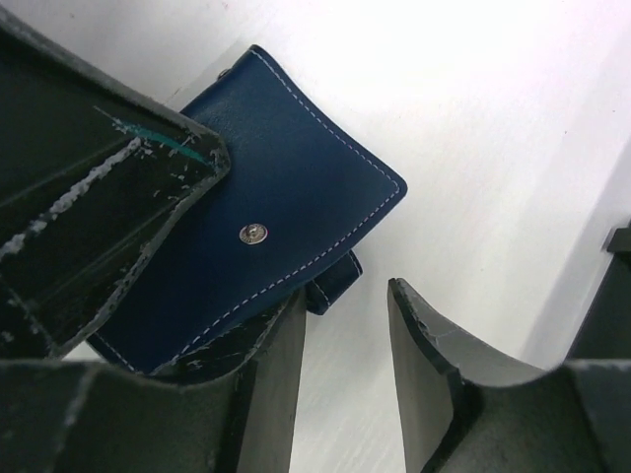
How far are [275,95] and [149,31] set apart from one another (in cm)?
4.9

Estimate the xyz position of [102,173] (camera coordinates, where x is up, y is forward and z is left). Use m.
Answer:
(0.014, 0.099, 0.048)

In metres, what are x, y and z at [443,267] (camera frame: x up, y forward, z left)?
(-0.014, 0.182, -0.056)

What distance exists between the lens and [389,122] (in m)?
0.18

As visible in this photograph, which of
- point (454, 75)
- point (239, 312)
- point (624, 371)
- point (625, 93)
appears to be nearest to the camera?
point (624, 371)

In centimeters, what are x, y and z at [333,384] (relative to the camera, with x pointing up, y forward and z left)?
(-5.9, 16.8, -0.7)

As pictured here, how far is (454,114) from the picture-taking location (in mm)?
186

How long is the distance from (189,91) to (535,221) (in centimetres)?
16.2

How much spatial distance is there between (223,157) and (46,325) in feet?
0.24

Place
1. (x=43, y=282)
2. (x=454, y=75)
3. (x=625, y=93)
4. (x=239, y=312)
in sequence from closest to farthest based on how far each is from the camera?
(x=43, y=282) → (x=239, y=312) → (x=454, y=75) → (x=625, y=93)

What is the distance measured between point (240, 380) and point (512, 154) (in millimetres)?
174

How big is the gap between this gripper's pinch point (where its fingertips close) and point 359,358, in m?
0.04

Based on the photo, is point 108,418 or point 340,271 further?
point 340,271

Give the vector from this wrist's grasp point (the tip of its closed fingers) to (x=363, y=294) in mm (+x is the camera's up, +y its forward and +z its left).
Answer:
(-6, 23, -9)

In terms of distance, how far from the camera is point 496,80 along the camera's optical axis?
0.629 ft

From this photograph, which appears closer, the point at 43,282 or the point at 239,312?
the point at 43,282

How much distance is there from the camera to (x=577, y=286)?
202 millimetres

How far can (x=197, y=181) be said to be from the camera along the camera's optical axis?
5.09 inches

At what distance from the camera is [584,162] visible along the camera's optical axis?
205mm

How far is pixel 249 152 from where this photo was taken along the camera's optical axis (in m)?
0.15

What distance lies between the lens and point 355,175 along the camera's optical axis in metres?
0.15

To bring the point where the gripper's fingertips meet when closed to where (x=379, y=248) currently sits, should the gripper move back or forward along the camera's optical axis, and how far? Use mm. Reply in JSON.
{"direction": "forward", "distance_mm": 26}

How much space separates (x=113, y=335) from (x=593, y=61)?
24.9 centimetres

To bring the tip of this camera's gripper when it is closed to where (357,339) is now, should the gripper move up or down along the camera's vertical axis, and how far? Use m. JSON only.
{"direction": "down", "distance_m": 0.024}

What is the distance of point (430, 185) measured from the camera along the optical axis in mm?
182

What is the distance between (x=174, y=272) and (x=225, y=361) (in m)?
0.07

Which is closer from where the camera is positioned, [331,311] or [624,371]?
[624,371]
